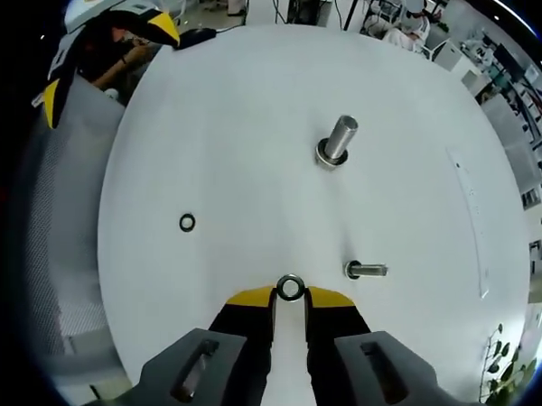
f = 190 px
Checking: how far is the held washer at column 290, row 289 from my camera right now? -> 124 mm
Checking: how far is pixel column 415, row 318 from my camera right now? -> 146 mm
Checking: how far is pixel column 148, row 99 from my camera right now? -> 241 mm
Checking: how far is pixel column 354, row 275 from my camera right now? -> 154 mm
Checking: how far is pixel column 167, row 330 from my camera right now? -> 144 mm
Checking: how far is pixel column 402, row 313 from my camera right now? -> 150 mm
